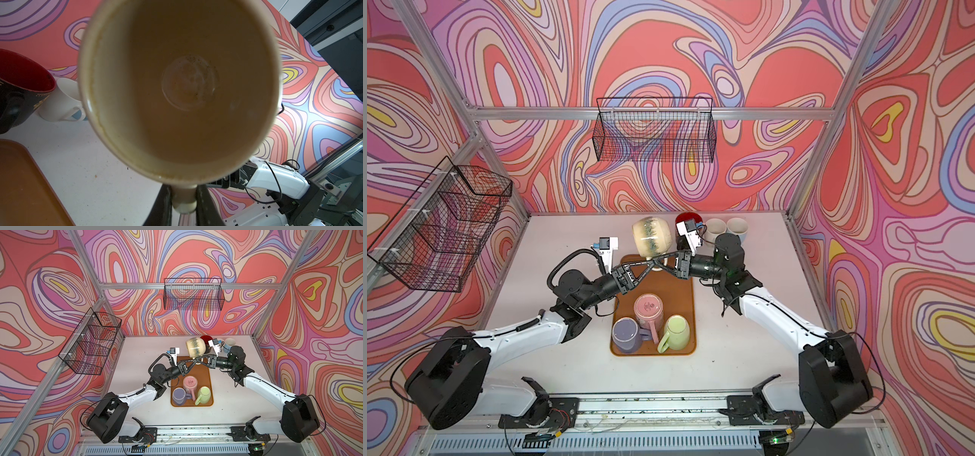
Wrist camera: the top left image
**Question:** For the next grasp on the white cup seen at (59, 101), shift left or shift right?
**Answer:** left

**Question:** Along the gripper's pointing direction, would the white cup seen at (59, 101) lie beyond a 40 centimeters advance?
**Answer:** no

